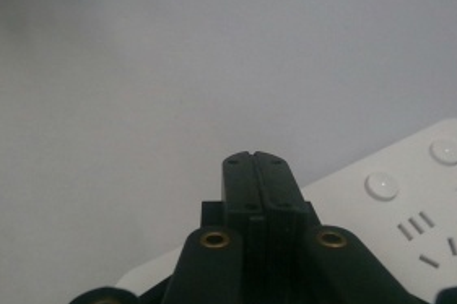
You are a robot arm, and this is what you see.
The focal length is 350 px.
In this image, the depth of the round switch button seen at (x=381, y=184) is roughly 161 mm.
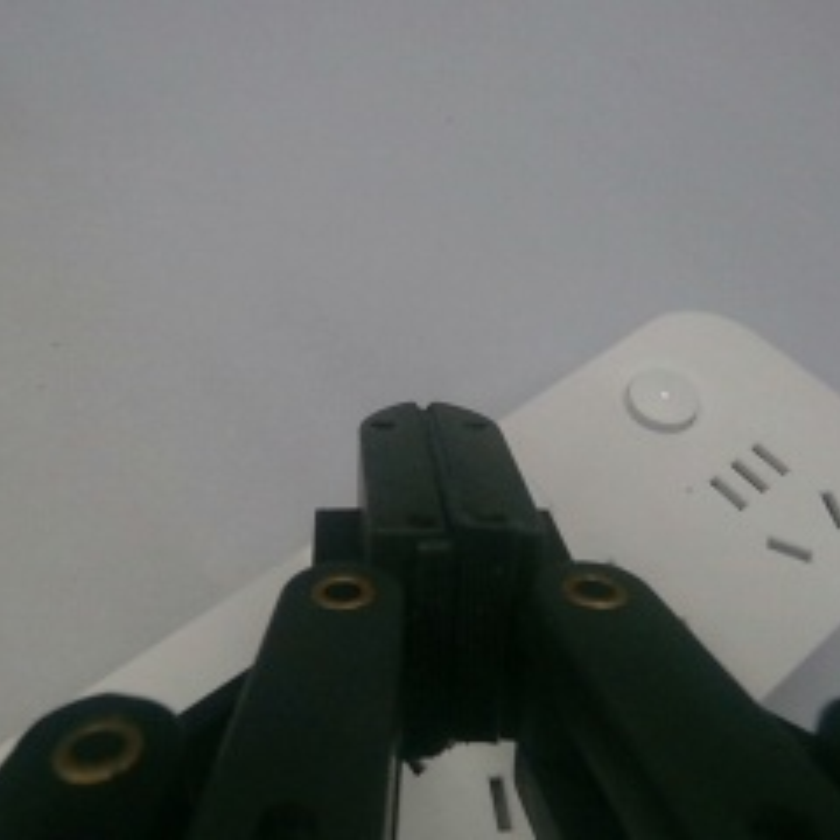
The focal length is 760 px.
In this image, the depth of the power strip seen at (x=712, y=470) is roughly 146 mm.
